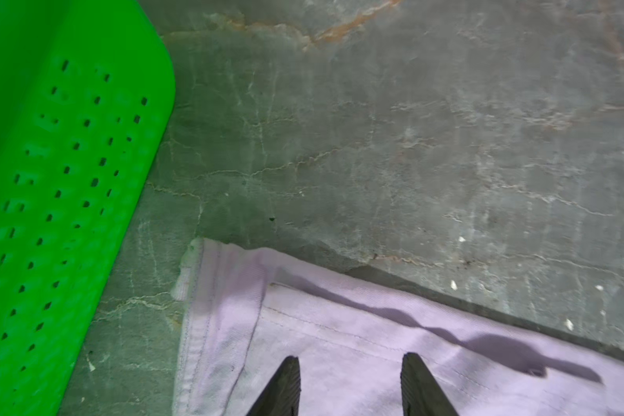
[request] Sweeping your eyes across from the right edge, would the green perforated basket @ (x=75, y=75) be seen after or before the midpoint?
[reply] after
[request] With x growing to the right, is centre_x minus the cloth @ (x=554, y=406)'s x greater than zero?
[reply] no
